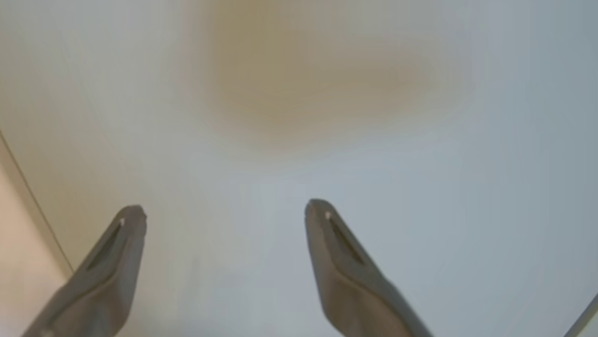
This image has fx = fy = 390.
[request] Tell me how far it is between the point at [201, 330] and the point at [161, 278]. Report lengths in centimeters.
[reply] 7.7 cm.
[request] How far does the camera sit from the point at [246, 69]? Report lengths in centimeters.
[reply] 19.4 cm.
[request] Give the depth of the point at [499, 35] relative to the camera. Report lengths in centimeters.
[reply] 20.1 cm.
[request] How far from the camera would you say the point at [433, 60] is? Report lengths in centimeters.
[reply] 20.5 cm.
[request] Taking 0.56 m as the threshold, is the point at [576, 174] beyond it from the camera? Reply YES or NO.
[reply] NO.
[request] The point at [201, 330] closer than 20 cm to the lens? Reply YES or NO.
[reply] NO.
